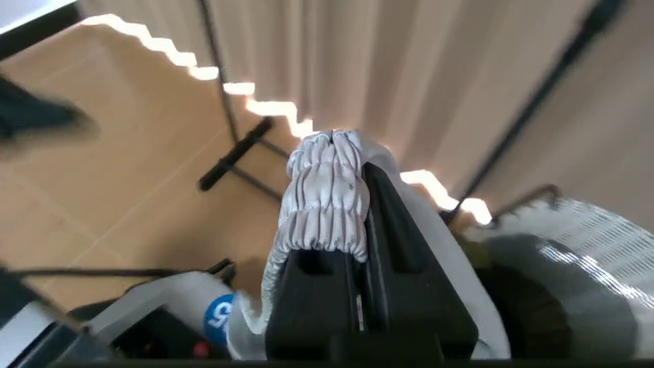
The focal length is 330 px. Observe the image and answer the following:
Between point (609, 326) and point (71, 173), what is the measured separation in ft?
5.075

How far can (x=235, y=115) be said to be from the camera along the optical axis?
4.090ft

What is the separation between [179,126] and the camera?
1.204 meters

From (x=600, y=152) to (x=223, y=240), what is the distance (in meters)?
1.058

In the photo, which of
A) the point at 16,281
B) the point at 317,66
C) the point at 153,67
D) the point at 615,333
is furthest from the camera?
the point at 153,67

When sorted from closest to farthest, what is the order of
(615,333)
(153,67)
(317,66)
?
(615,333) < (317,66) < (153,67)

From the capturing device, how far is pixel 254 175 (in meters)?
1.120

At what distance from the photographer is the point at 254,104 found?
124.2 cm

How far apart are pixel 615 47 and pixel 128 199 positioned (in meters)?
1.324

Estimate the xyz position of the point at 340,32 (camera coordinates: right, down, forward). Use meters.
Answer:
(0.045, -0.405, 0.885)

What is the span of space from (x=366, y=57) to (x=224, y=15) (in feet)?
1.587

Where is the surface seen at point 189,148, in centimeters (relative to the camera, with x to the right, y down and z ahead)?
(-46.9, -12.3, 115.9)

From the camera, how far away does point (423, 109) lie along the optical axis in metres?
0.976

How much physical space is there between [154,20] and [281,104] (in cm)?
55.5

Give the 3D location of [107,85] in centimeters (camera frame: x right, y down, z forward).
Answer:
(-85.7, -39.1, 130.7)

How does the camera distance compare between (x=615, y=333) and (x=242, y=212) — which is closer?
(x=615, y=333)

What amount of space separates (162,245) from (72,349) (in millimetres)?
580

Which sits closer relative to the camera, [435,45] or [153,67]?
[435,45]

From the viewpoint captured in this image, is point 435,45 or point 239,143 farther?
point 239,143

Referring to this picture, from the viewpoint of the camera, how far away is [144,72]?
1.348 meters

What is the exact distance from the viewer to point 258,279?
964 mm

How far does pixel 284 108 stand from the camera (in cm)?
120.3

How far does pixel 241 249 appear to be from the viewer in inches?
39.31
